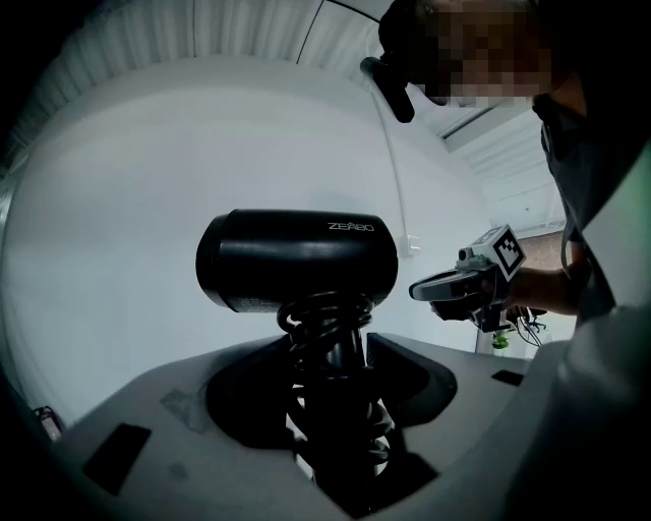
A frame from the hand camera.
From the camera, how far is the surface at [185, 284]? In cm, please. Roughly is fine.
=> 33 cm
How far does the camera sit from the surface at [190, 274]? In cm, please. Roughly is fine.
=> 34 cm
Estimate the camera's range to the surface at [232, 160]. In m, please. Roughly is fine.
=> 0.39 m
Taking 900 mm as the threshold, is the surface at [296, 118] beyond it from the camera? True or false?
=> False
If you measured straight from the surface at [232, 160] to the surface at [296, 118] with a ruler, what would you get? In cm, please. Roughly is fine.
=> 32 cm
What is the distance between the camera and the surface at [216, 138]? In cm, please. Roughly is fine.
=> 37 cm
